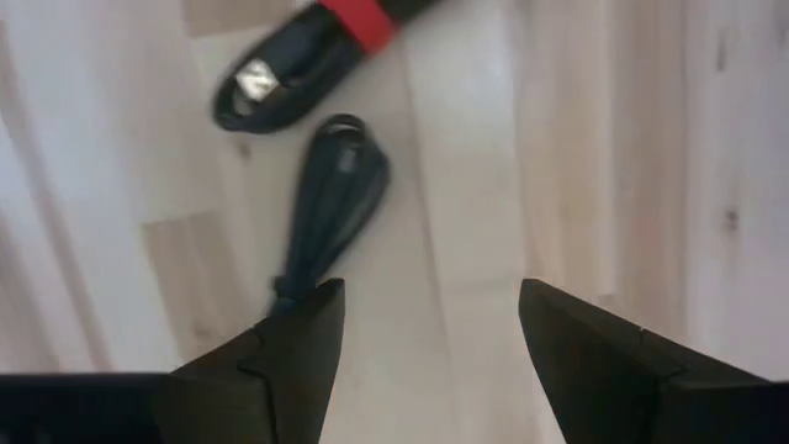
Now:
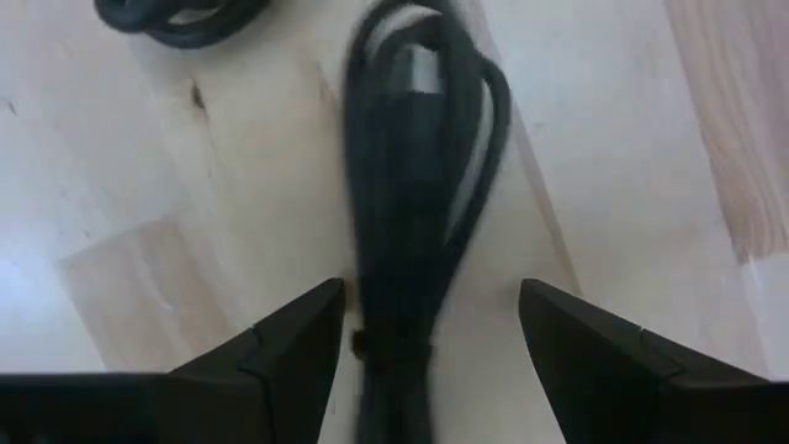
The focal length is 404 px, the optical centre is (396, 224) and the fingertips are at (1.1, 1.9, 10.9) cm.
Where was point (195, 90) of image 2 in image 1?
[244, 146]
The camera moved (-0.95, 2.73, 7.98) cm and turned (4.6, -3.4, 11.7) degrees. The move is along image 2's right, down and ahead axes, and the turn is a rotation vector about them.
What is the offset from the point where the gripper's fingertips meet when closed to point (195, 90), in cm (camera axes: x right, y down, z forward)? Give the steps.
In image 1: (244, 146)
Lens distortion: small
Corrected for the turn = (244, 146) rotated by (-4.6, 3.4, -11.7) degrees = (263, 209)
Disparity in y = 209 - 90 = 119 px
Pixels from centre = 209 - 224 = -15 px
Depth = (focal length * move down - pixels from centre * move ahead) / disparity = (404 * 2.73 - (-15) * 7.98) / 119 = (1102.92 - (-119.7)) / 119 = 1222.62 / 119 = 10.3 cm
Right of the camera = (x - centre x) * depth / focal length = (195 - 396) * 10.3 / 404 = -5.1 cm
Down from the camera = (y - centre y) * depth / focal length = (90 - 224) * 10.3 / 404 = -3.4 cm
From the fingertips = (right, down, depth) - fingertips = (-5.1, -3.4, 10.3) - (1.1, 1.9, 10.9) = (-6.2, -5.3, -0.6) cm
Between the fingers? no
